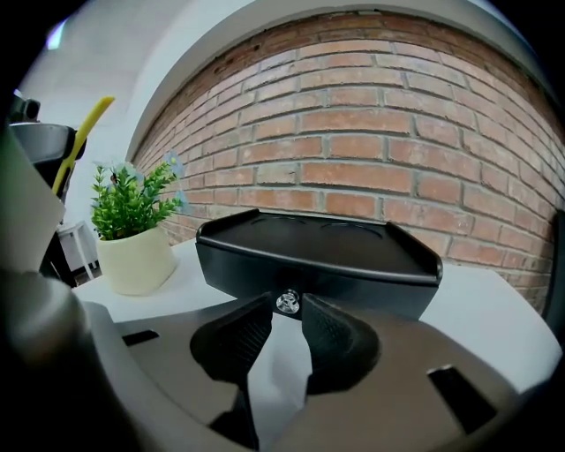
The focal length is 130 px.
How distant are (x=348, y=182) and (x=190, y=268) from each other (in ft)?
1.19

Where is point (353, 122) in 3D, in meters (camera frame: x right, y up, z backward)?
(0.149, 0.217, -0.222)

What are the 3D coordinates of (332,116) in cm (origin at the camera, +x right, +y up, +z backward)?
(10.8, 24.0, -23.6)

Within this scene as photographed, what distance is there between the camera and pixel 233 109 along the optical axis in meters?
0.34

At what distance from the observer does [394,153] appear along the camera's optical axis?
20.4 cm

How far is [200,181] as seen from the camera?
481 mm

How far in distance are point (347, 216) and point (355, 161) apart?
4.68 inches

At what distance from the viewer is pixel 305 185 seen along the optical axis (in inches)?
11.94

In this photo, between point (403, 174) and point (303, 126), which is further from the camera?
point (303, 126)

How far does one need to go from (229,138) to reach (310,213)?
35.4cm

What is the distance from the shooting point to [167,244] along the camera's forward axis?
18.6 cm

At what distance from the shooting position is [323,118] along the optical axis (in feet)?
0.81

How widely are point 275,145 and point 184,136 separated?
0.55 metres

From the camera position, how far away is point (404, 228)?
0.23m

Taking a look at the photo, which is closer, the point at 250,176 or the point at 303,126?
the point at 303,126

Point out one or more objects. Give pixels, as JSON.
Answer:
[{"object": "small metal knob", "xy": [287, 303]}]

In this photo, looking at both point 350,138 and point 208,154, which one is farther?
point 208,154

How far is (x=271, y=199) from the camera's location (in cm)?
35.4
